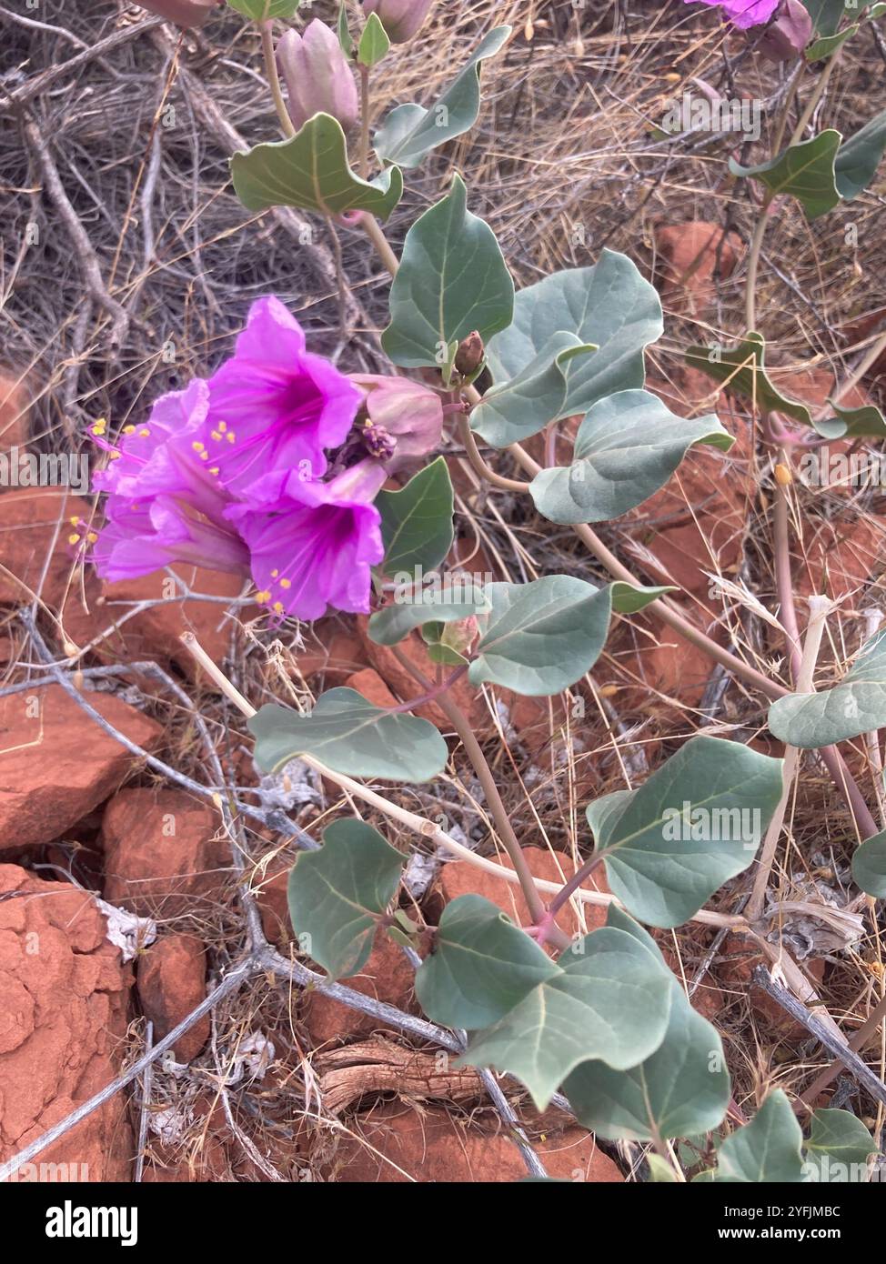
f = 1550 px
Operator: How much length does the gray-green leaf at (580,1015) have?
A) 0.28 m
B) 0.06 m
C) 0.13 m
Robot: B)
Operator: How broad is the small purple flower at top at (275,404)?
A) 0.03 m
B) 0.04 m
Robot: B)
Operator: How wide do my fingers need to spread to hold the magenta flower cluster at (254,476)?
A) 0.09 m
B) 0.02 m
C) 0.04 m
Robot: A)
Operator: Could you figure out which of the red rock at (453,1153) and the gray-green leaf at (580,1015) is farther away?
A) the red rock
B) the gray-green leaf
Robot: A)
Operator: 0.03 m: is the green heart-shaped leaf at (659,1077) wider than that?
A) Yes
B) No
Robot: A)
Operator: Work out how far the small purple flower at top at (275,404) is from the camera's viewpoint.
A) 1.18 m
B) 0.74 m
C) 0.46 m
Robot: C)
